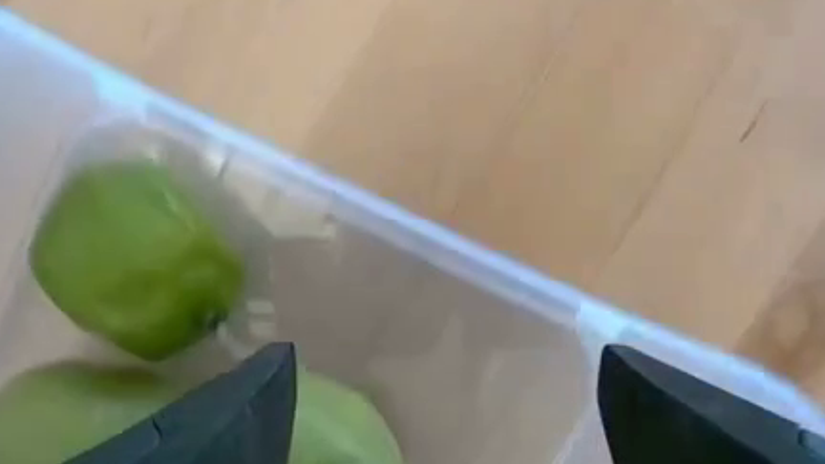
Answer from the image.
Q1. depth from camera for the small green fruit near column 134, row 266
Measure in centimetres.
A1. ~14.1 cm

Q2. Determine the left-right offset of the small green fruit near column 134, row 266 from the fingertips. Measure in centimetres.
A2. left by 6.5 cm

